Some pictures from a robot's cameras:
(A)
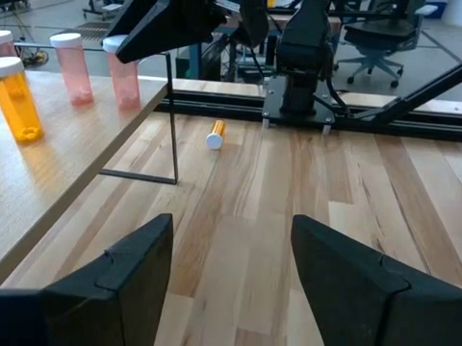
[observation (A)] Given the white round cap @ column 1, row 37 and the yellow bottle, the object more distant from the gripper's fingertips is the white round cap.
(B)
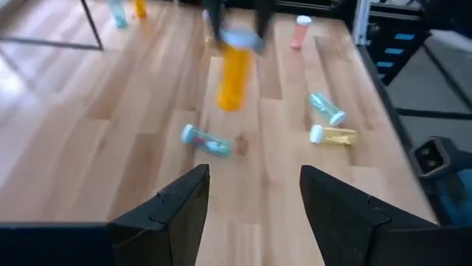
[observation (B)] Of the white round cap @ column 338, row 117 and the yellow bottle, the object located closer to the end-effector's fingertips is the yellow bottle.
